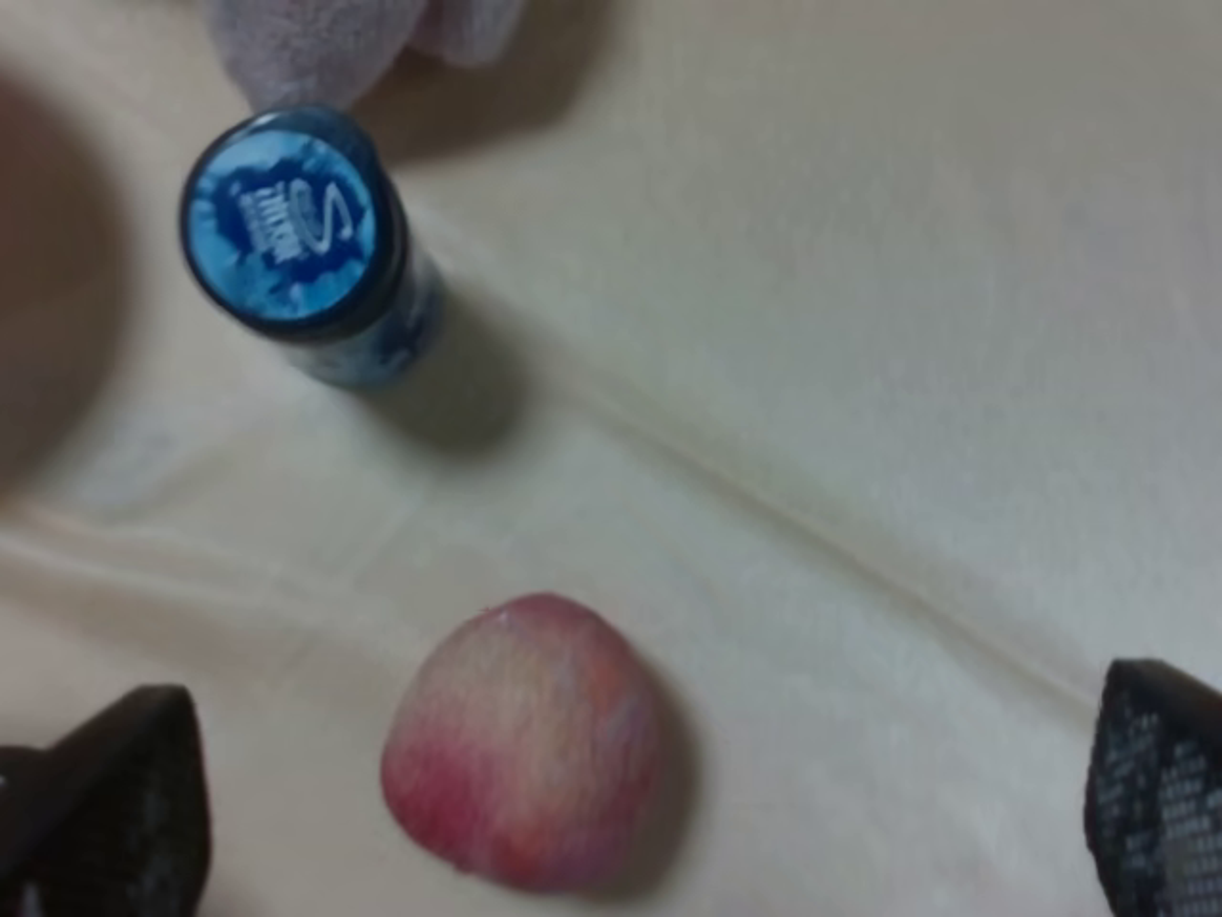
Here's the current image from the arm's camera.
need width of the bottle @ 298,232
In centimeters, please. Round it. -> 5cm
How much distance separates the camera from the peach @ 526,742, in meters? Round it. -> 0.26m
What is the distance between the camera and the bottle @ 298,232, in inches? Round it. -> 10in
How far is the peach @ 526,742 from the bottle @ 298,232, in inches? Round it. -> 5in
